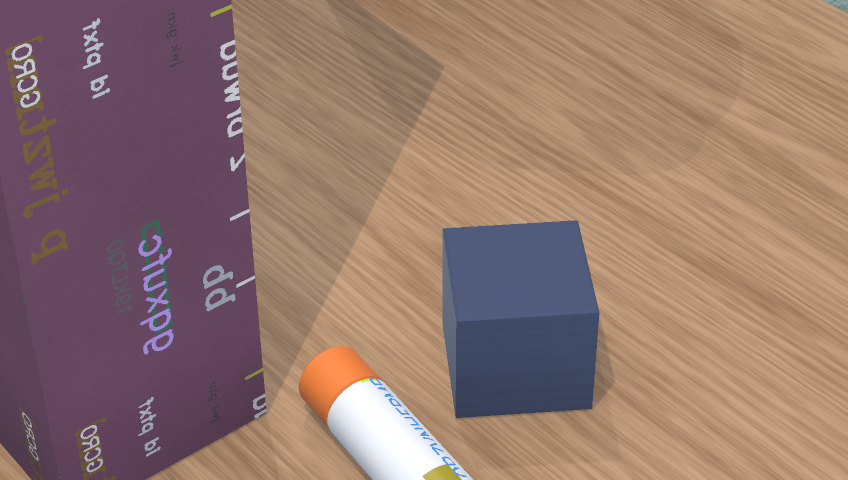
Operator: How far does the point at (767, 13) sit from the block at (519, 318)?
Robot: approximately 19.7 centimetres
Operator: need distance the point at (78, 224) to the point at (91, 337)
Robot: approximately 3.1 centimetres
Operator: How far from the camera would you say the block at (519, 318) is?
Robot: approximately 43.3 centimetres
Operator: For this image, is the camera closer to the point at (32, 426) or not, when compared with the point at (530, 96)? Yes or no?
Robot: yes
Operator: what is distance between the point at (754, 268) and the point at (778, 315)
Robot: approximately 1.9 centimetres
